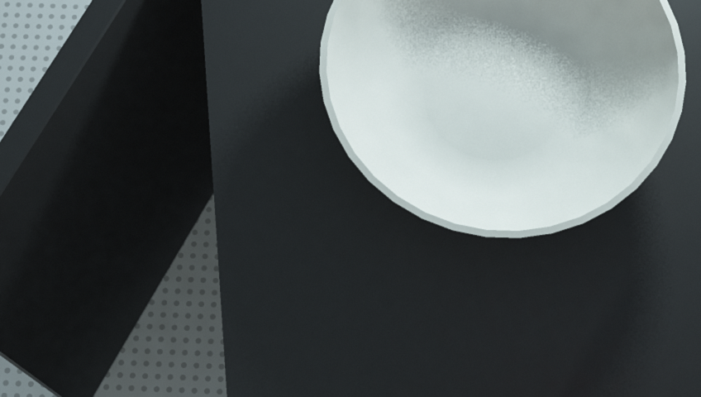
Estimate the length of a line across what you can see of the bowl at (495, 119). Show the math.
Real size: about 14.5 cm
Edge pixels: (330, 119), (678, 119)
Size in pixels = 678 - 330 = 348 px
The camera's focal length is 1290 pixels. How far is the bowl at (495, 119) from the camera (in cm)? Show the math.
Distance = focal length * real size / size in pixels = 1290 * 14.5 / 348 = 53.8 cm
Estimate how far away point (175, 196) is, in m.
0.826
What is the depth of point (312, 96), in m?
0.585
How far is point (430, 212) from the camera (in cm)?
53.1
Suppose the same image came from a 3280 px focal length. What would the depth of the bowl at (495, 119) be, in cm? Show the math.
Distance = focal length * real size / size in pixels = 3280 * 14.5 / 348 = 136.7 cm
